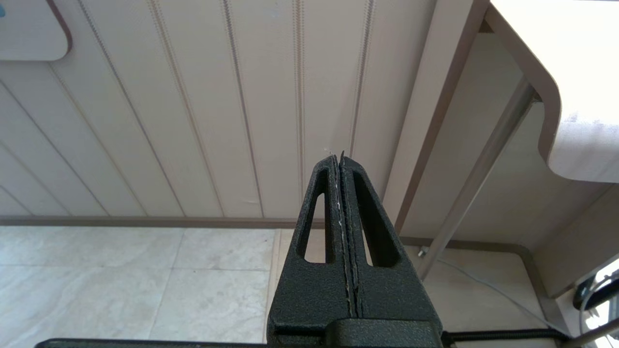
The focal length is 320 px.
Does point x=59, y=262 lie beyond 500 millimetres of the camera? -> Yes.
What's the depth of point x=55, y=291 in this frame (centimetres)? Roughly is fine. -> Depth: 82 centimetres.
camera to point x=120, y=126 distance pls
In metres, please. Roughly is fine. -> Somewhere near 0.69 metres.
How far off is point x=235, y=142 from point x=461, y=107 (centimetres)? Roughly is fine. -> Straight line: 48 centimetres.
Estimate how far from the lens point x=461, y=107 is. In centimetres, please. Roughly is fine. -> The depth is 61 centimetres.
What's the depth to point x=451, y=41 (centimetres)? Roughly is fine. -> About 39 centimetres.
